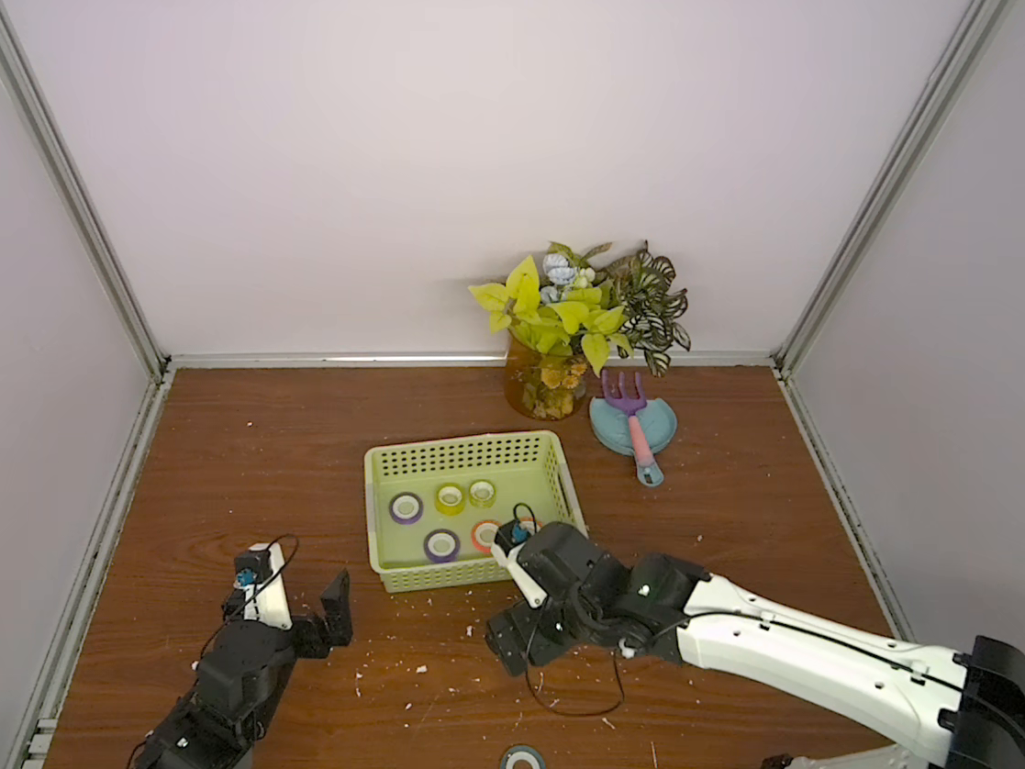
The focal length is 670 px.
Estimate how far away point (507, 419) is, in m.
1.155
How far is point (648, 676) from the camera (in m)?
0.869
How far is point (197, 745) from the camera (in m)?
0.609
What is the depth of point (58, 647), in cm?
95.2
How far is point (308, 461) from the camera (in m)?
1.113
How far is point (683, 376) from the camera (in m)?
1.224
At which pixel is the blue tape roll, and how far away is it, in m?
(523, 766), 0.798 m
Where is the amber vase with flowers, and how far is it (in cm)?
(561, 314), 93.1 cm
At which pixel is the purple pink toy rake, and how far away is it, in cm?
(633, 401), 116.6 cm
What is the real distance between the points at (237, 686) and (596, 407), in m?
0.767
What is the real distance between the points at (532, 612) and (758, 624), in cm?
25.2
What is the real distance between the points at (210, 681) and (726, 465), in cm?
85.6
